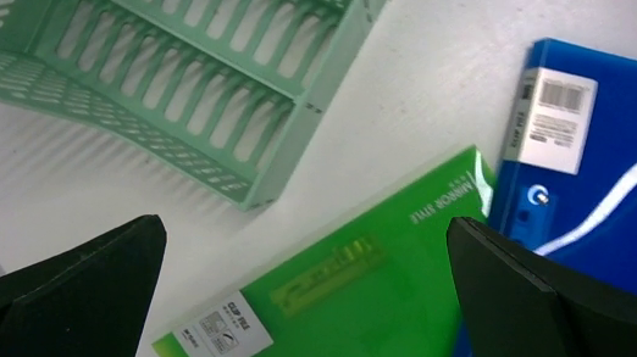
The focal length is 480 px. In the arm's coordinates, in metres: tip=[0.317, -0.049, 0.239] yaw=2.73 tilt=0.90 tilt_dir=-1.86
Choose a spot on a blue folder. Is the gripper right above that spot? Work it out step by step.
Blue folder: pixel (625, 180)
Where the gripper would land: (361, 195)
Gap right in the image ≈ 0.191 m
Gap up in the image ≈ 0.012 m
Image right, in the arm's axes = (cos(yaw), sin(yaw)) = (cos(2.73), sin(2.73)) = (-0.916, 0.400)
Image up, in the arm's axes = (-sin(yaw), cos(yaw)) = (-0.400, -0.916)
Move = gap right · image right + gap up · image up = 0.191 · (-0.916, 0.400) + 0.012 · (-0.400, -0.916) = (-0.180, 0.065) m
Goal = tip + move = (0.317, -0.049) + (-0.180, 0.065) = (0.137, 0.016) m
Distance to move = √((-0.180)² + 0.065²) = 0.191 m
Lined up (within 0.02 m)? 0.191 ≥ 0.02, so no
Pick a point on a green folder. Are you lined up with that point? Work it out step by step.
Green folder: pixel (344, 351)
Where the gripper would land: (361, 195)
Gap right in the image ≈ -0.013 m
Gap up in the image ≈ -0.126 m
Image right, in the arm's axes = (cos(yaw), sin(yaw)) = (cos(2.73), sin(2.73)) = (-0.916, 0.400)
Image up, in the arm's axes = (-sin(yaw), cos(yaw)) = (-0.400, -0.916)
Move = gap right · image right + gap up · image up = -0.013 · (-0.916, 0.400) + (-0.126) · (-0.400, -0.916) = (0.062, 0.110) m
Goal = tip + move = (0.317, -0.049) + (0.062, 0.110) = (0.379, 0.061) m
Distance to move = √(0.062² + 0.110²) = 0.126 m
Lined up (within 0.02 m)? 0.126 ≥ 0.02, so no
